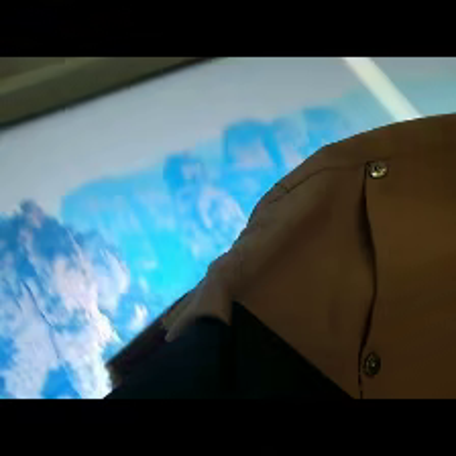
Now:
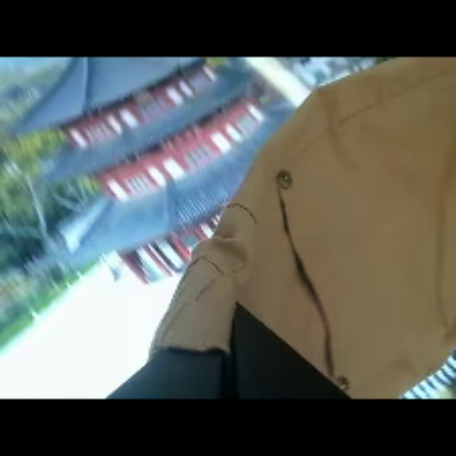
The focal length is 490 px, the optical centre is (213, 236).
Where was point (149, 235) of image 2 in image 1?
out of view
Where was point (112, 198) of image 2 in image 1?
out of view
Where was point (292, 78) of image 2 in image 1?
out of view
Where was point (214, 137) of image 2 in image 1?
out of view
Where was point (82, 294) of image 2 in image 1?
out of view
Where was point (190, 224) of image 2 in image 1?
out of view
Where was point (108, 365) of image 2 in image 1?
out of view
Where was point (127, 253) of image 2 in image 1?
out of view
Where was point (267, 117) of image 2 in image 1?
out of view
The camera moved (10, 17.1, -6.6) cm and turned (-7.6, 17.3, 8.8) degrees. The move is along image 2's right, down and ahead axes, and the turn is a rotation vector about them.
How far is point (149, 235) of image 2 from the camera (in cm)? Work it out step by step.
Same point in image 1: out of view, so can't triangulate
Depth ≈ 49.4 cm
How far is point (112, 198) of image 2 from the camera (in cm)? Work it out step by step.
Same point in image 1: out of view, so can't triangulate
Depth ≈ 50.8 cm
